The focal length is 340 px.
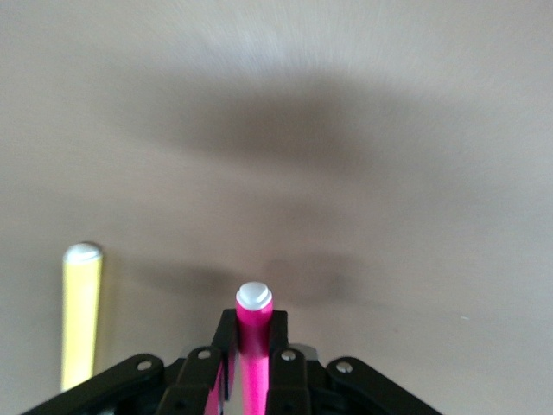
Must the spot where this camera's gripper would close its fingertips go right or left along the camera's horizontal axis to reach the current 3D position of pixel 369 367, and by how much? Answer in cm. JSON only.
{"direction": "right", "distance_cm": 4.1}

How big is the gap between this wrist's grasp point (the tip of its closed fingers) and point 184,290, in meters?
0.05

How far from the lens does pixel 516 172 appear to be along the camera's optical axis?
0.515ft

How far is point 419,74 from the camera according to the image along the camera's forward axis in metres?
0.14

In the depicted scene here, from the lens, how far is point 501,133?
151mm

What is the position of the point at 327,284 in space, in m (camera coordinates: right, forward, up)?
(0.027, 0.183, -0.042)

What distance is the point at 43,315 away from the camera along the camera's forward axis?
199 millimetres

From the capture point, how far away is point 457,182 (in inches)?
6.30

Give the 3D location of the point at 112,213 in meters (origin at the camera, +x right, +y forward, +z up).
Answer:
(-0.087, 0.175, -0.003)

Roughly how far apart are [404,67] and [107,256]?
0.18 meters

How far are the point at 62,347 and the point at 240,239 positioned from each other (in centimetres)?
13.9

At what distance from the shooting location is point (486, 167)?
0.515ft

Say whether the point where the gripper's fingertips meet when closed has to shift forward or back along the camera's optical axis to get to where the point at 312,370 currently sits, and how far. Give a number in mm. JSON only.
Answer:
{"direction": "back", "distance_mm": 47}

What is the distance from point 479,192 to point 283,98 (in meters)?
0.10

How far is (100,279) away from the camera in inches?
7.44

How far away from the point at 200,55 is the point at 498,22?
0.12 m

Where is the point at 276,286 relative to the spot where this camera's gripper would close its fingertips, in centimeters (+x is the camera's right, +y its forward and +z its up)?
(0.9, 2.1, 1.7)

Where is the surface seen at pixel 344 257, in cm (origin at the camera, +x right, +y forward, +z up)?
(3.5, 17.7, -2.6)

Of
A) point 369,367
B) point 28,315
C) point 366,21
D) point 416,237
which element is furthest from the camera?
point 28,315

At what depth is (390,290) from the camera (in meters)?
0.18

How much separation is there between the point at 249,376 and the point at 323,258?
0.07 metres

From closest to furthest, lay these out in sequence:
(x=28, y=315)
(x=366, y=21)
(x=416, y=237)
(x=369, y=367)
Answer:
1. (x=369, y=367)
2. (x=366, y=21)
3. (x=416, y=237)
4. (x=28, y=315)

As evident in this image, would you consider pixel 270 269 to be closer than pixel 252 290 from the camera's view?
No

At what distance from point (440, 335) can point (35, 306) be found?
0.24 meters

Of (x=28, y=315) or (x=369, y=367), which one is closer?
(x=369, y=367)

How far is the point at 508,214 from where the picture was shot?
0.16 meters

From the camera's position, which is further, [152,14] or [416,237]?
[416,237]
